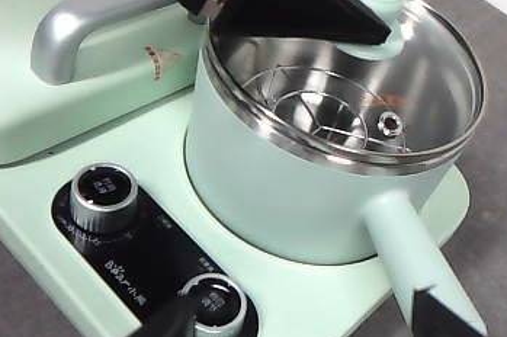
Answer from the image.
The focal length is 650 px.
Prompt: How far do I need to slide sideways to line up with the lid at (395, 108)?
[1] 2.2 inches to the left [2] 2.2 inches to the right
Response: [2] 2.2 inches to the right

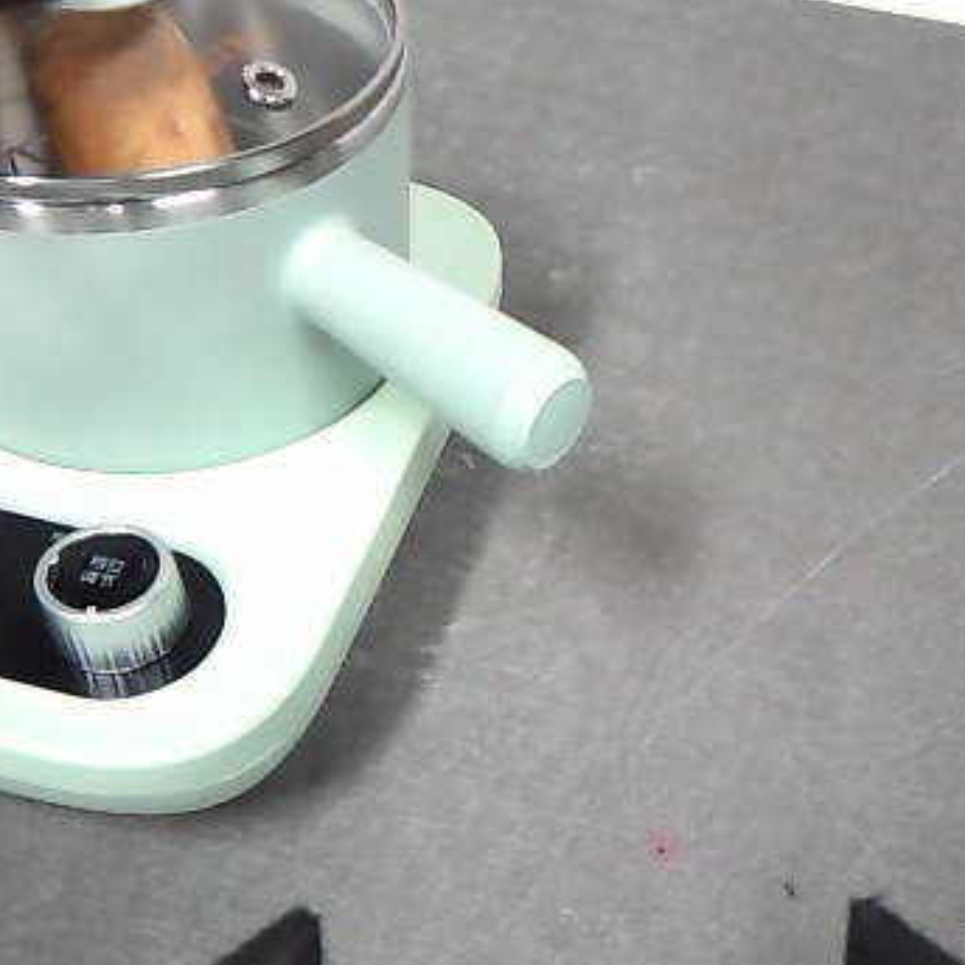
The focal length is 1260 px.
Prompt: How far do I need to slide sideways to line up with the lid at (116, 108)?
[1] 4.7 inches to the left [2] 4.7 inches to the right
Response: [1] 4.7 inches to the left

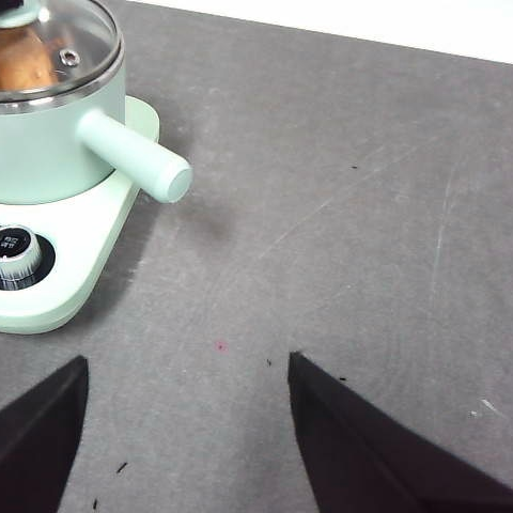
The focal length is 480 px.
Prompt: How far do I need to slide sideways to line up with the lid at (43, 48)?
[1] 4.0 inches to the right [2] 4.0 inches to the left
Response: [2] 4.0 inches to the left

